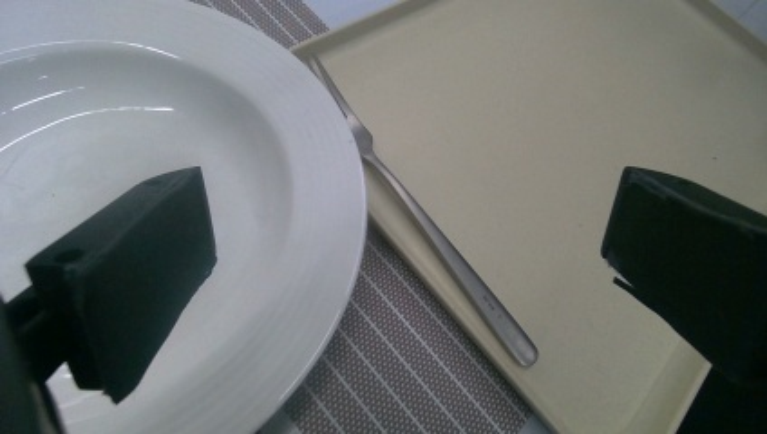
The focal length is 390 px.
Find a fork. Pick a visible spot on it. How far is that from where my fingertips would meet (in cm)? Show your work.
Where the fingertips would meet: at (401, 200), depth ≈ 10.8 cm
Fork: at (501, 322), depth ≈ 18.7 cm
Forward = object depth − fingertip depth = 18.7 − 10.8 = 7.9 cm
Right of the fingertips ≈ 5.2 cm
Down from the fingertips ≈ 5.5 cm
Total distance = √(forward² + right² + down²) = √(7.9² + 5.2² + 5.5²) = 10.9 cm
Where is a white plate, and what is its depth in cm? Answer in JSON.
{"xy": [151, 89], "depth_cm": 18.6}
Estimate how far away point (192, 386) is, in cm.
13.2
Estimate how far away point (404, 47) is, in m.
0.251
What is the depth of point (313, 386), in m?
0.163
